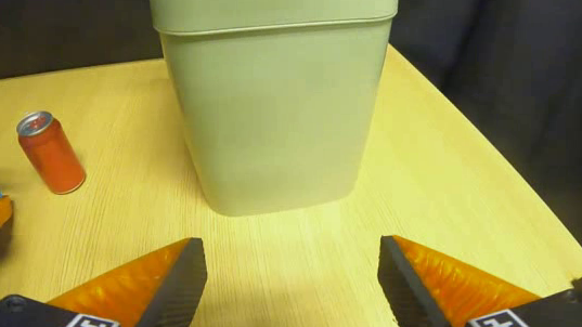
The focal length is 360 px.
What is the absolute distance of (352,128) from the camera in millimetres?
329

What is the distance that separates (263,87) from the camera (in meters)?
0.269

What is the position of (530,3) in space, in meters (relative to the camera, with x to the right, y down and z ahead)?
(0.521, -0.354, 0.540)

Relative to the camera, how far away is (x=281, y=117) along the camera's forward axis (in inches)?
11.69

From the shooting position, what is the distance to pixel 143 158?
18.51 inches

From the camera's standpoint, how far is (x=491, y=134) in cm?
78.8

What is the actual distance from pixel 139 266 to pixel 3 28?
0.728 metres

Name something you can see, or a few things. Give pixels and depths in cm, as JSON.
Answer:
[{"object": "can", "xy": [51, 152], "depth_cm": 35.8}, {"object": "green bin", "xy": [274, 99], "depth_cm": 28.0}]

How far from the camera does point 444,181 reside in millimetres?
436

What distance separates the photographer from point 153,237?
372mm

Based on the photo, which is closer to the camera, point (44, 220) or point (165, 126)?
point (44, 220)

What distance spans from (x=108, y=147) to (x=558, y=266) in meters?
0.646

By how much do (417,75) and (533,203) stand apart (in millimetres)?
374

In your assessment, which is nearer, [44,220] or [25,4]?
[44,220]

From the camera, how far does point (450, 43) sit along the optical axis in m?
0.733

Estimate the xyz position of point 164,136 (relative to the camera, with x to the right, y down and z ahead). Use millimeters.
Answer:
(-193, -40, 506)

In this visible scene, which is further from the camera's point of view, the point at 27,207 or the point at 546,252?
the point at 27,207

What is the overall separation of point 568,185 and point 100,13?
3.660 ft
